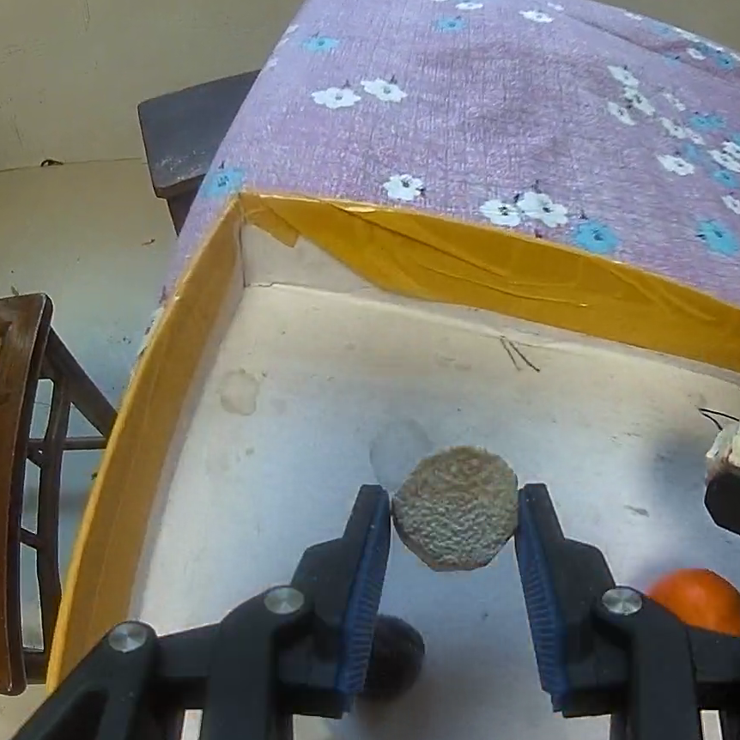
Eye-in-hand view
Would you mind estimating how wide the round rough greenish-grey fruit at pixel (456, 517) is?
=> 2.8 cm
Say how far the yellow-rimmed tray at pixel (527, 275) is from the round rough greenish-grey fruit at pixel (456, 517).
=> 9.7 cm
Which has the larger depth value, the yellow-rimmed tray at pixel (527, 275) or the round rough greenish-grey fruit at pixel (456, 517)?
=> the yellow-rimmed tray
